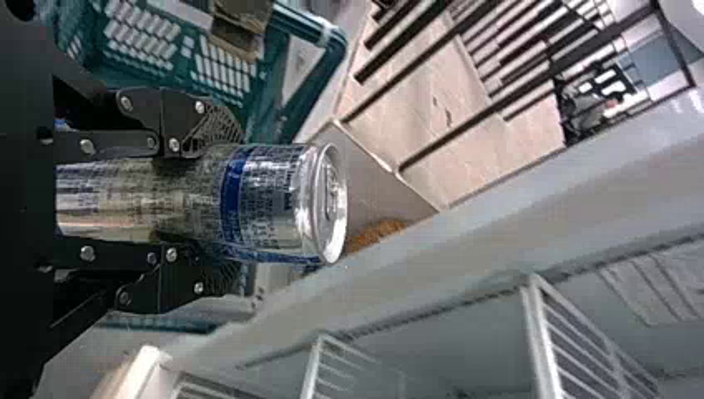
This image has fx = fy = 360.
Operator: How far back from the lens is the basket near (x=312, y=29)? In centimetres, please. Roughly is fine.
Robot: 21
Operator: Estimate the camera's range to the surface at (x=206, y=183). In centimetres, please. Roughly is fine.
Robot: 15
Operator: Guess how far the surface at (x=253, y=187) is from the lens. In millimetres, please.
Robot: 143
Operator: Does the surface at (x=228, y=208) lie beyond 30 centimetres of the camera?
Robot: no
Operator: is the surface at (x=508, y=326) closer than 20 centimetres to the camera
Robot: no
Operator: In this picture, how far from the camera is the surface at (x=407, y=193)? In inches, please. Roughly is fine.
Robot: 53
